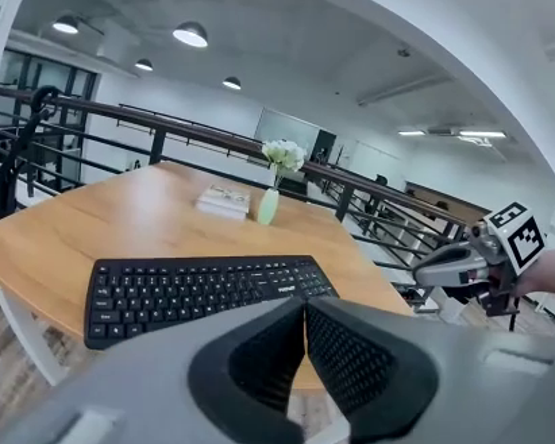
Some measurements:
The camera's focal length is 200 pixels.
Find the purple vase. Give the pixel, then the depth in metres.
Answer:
Can't see any purple vase.
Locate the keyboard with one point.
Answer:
(205,293)
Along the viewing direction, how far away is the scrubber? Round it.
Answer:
No scrubber visible.
